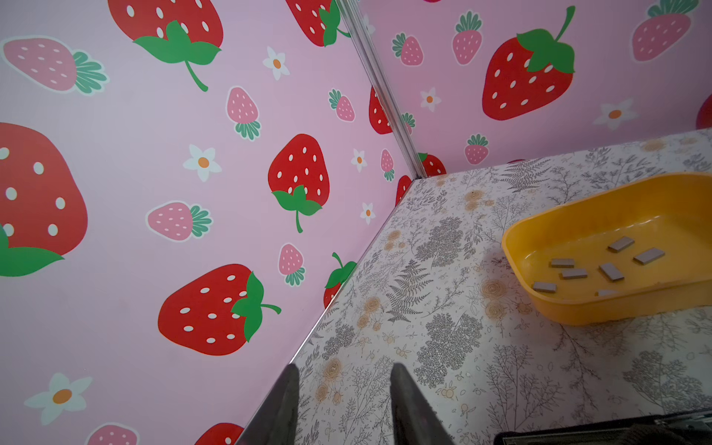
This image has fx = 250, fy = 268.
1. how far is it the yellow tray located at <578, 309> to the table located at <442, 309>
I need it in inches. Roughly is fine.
roughly 8 inches
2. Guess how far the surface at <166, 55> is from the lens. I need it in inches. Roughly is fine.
roughly 17 inches
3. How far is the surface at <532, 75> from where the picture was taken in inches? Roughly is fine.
roughly 22 inches
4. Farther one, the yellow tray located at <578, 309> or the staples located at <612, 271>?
the staples
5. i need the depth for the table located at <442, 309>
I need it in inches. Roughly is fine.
roughly 18 inches
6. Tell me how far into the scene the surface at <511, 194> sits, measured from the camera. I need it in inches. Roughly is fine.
roughly 22 inches
